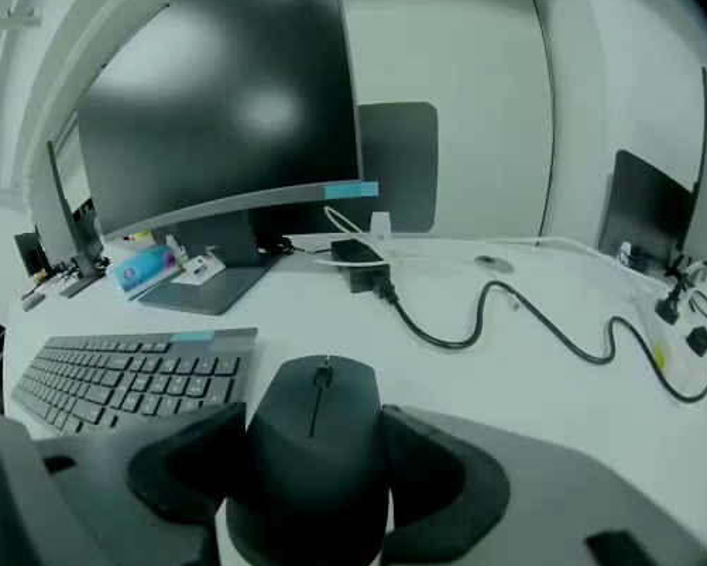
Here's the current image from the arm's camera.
[request] Estimate depth: point column 436, row 281. (in inches) Roughly is fine. Number only.
[reply] 11
[request] The keyboard at column 131, row 369 — depth in inches? Roughly is fine. Number only.
[reply] 5
[request] Kindly provide the distance between the black mouse at column 312, row 459 and point column 457, row 400. (in inches) Roughly is fine. Number only.
[reply] 5
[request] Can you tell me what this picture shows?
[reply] A gripper holds a dark computer mouse above a white desk with a monitor, a keyboard, a power adapter and some cables.
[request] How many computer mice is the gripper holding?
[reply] Just one
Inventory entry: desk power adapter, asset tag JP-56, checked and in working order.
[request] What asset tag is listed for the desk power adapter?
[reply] The desk power adapter's asset tag is JP-56.
